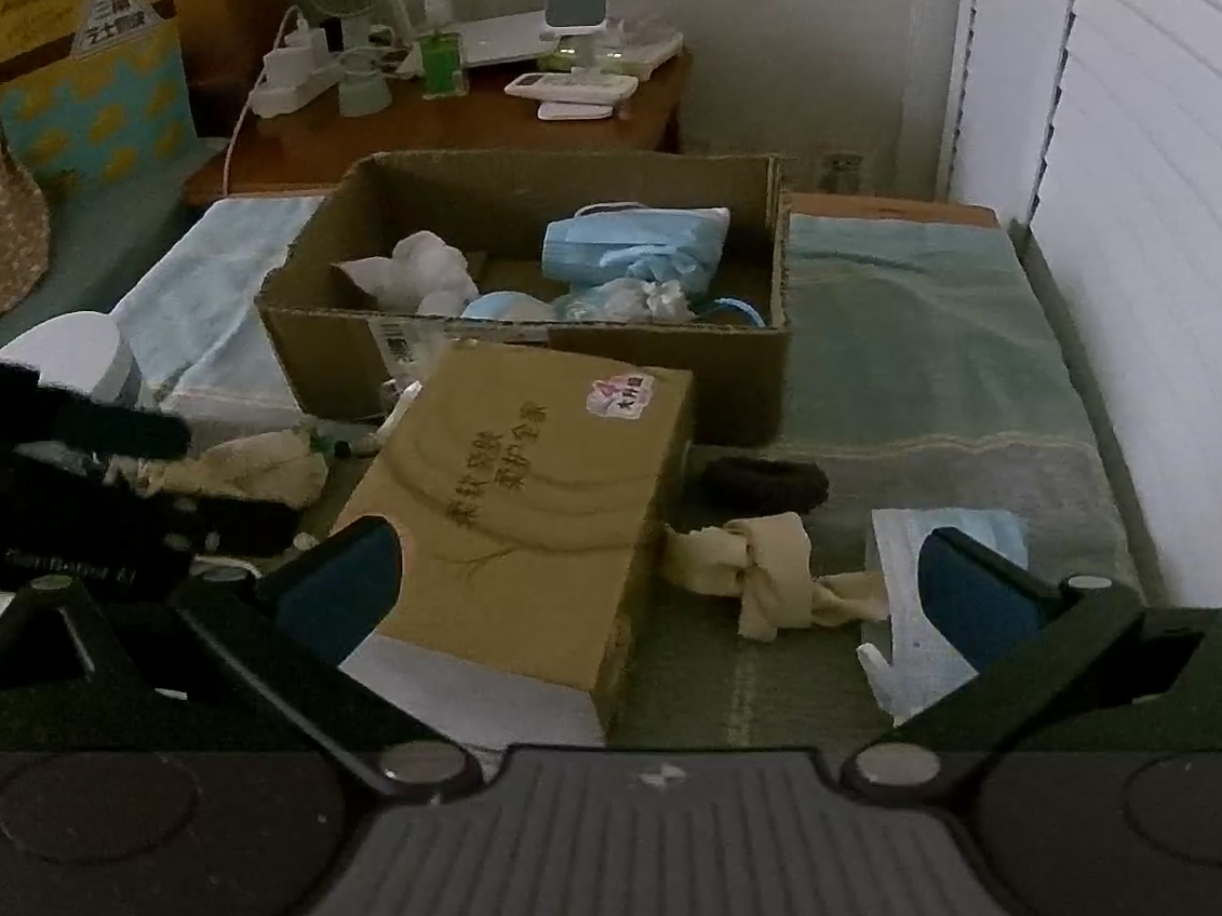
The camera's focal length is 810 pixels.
Of the two, the knotted cream cloth @ x=753, y=560 and the blue face mask, which one is farther back? Answer in a sentence. Answer: In this photo, of the knotted cream cloth @ x=753, y=560 and the blue face mask, the more distant one is the blue face mask.
Tell me how long the blue face mask is, end to end. Round it. Answer in a sentence. Answer: Measured along its longest side, the blue face mask is about 3 inches.
I'm wondering how far the knotted cream cloth @ x=753, y=560 is from the blue face mask @ x=603, y=243. Round it. Answer in a sentence. Answer: The segment joining the blue face mask @ x=603, y=243 and the knotted cream cloth @ x=753, y=560 has a length of 7 inches.
